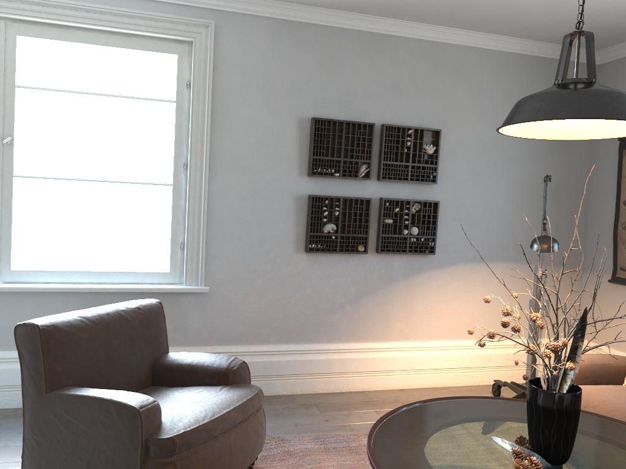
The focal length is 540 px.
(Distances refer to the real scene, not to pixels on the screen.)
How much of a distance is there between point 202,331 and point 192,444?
63.3 inches

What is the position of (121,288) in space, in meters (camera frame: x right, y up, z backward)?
(-1.24, -0.37, -3.52)

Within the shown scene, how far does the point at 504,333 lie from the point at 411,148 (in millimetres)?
1709

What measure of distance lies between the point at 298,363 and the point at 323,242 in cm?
89

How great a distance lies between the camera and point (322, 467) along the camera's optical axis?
276 centimetres

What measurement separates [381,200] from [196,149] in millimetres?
1370

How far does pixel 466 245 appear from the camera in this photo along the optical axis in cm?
427

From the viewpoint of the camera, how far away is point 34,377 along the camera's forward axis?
7.71 ft

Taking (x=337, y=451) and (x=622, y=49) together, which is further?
(x=622, y=49)

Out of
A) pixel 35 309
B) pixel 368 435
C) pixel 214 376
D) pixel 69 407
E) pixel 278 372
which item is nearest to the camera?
pixel 368 435

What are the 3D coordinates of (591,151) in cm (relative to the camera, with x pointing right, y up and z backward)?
(233, 66, -454)

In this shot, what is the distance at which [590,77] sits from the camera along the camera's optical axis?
1.81 metres

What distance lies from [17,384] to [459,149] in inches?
137

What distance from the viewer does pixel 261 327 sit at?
3.86 meters

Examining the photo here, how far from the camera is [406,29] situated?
13.1 ft

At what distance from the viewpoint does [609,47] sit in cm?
430

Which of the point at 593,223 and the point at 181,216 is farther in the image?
the point at 593,223

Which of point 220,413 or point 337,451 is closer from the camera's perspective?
point 220,413

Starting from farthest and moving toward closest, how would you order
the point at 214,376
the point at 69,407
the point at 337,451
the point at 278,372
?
the point at 278,372 > the point at 337,451 > the point at 214,376 > the point at 69,407

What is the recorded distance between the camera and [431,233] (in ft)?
13.5

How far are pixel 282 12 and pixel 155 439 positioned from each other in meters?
2.86

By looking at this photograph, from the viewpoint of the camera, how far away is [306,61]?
12.6ft

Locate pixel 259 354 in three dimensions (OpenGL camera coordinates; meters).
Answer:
(-0.38, -0.87, -3.83)
